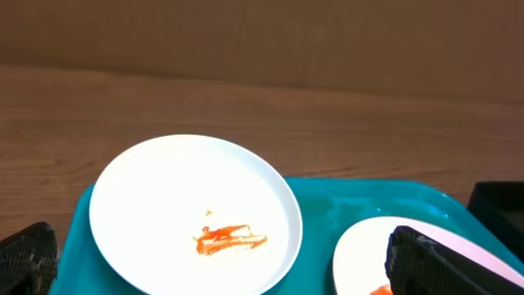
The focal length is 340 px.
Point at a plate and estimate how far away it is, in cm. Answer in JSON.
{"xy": [186, 183], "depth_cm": 34.9}
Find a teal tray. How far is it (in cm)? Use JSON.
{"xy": [339, 202], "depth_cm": 37.9}
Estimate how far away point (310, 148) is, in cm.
47.5
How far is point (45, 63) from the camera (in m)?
0.569
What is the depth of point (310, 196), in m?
0.378
